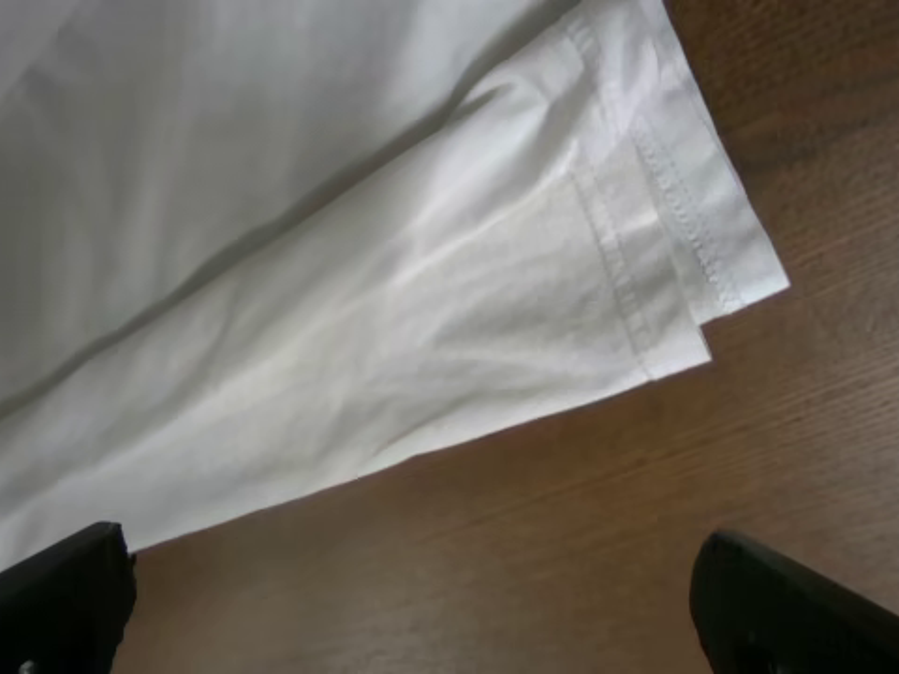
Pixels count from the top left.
Follow the gripper's pointing line: does it get within 0.03 m of the white fabric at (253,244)?
1: Yes
2: No
2
How far must I push the gripper forward so the fingertips line up with the white fabric?
1: 0.09 m
2: 0.17 m
2
